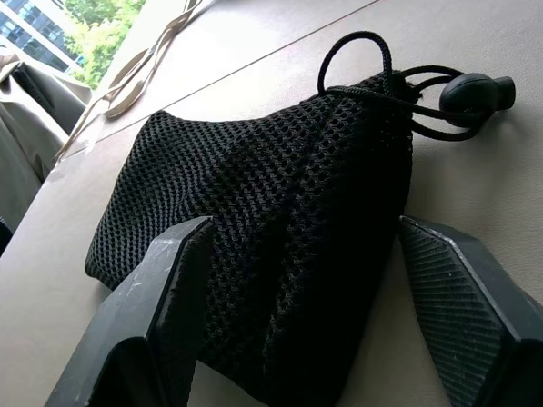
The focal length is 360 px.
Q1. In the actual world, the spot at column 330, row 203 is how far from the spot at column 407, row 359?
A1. around 43 millimetres

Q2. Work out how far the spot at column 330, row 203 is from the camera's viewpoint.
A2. around 95 millimetres

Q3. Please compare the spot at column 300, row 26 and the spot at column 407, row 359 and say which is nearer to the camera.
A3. the spot at column 407, row 359

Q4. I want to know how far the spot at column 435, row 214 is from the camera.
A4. around 100 millimetres

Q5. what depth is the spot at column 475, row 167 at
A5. around 102 millimetres

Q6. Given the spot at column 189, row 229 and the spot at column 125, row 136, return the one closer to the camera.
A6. the spot at column 189, row 229

